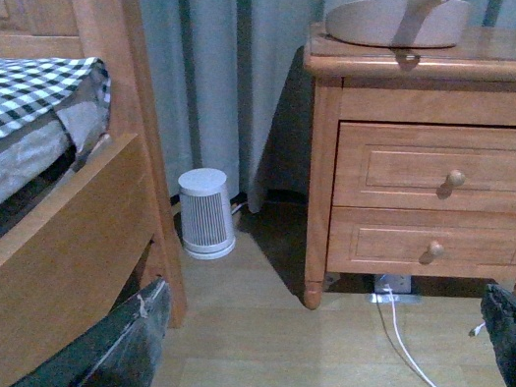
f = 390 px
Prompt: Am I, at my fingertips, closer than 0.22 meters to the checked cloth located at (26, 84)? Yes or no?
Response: no

